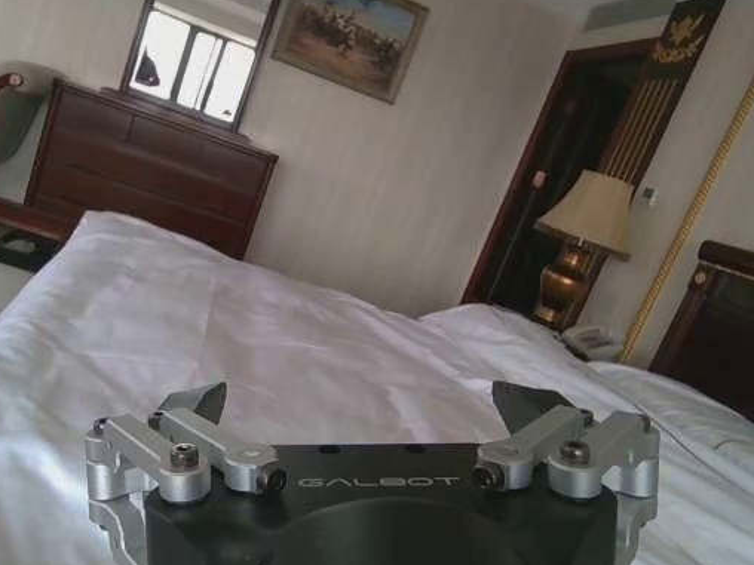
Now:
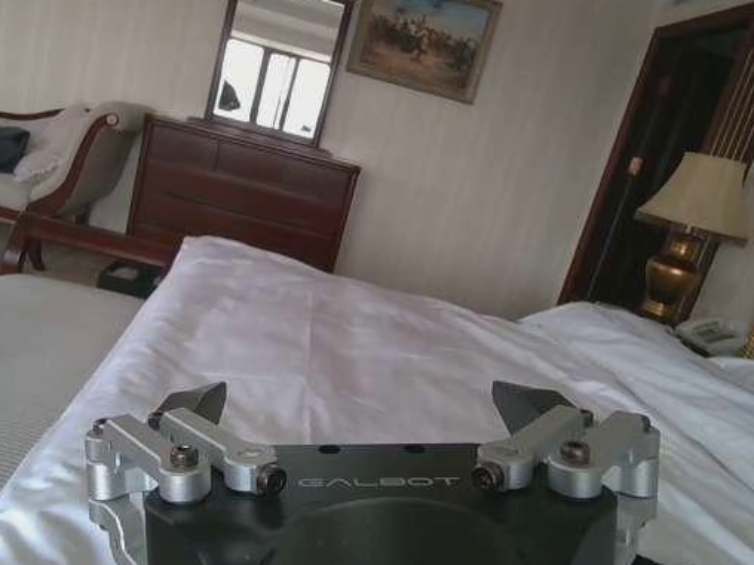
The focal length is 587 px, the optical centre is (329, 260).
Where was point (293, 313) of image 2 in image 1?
[192, 297]
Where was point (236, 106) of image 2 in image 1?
[156, 82]
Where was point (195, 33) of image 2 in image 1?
out of view
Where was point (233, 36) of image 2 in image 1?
[157, 8]
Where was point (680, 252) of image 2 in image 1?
[572, 263]
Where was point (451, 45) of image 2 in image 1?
[377, 44]
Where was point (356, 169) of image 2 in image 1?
[274, 158]
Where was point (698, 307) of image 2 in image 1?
[583, 315]
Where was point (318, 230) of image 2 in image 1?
[230, 216]
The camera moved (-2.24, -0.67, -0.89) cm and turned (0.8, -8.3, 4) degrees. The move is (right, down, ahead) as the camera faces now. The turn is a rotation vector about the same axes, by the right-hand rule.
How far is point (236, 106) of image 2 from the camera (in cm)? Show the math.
Same point in image 1: (156, 82)
Lens distortion: small
Corrected for the turn = (156, 82) rotated by (-0.8, 8.3, -4) degrees = (235, 106)
Parallax in x = 235 − 236 = -1 px, too small to triangulate
Estimated depth ≈ 343.9 cm
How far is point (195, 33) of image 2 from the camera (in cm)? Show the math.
Same point in image 1: out of view, so can't triangulate
Estimated depth ≈ 338.4 cm
